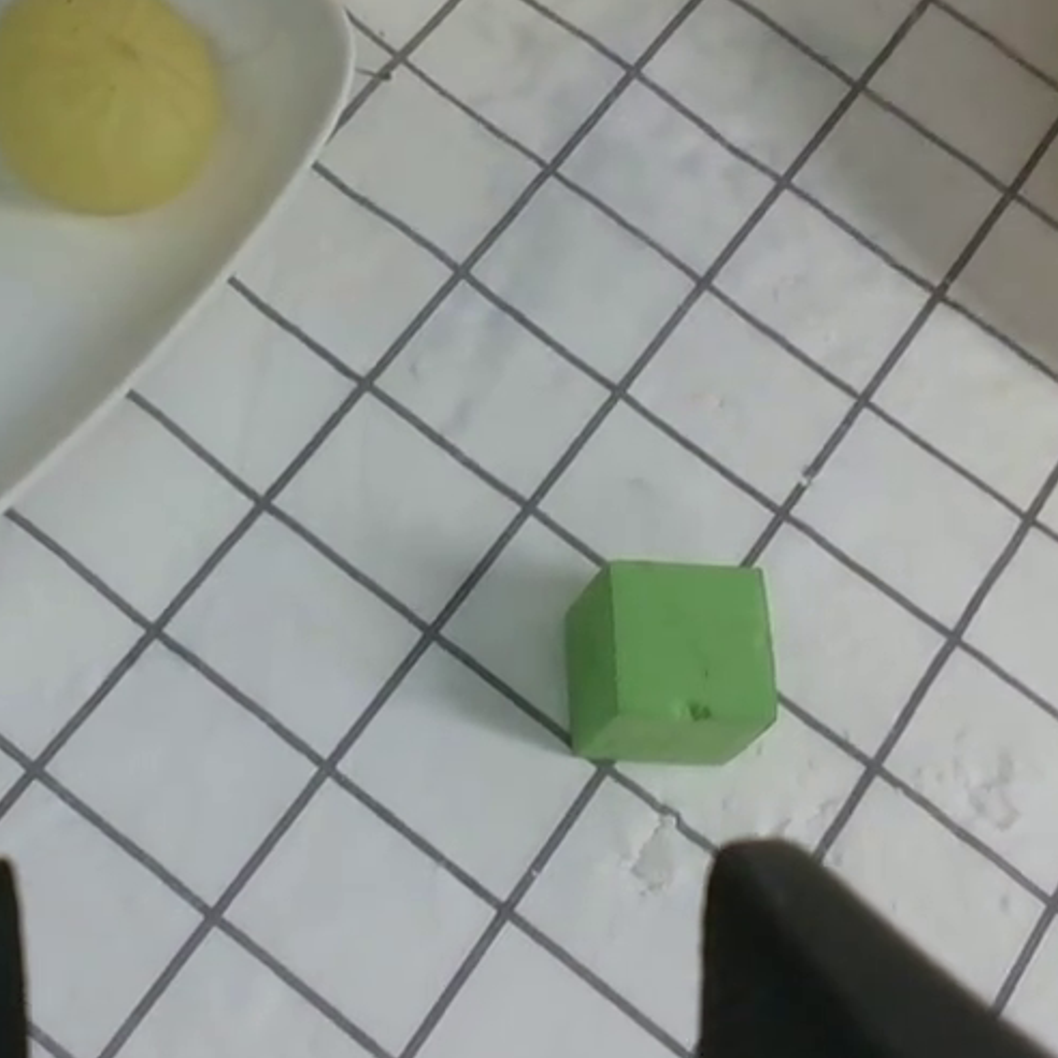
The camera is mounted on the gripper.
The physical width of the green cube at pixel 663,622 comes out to 4 cm.
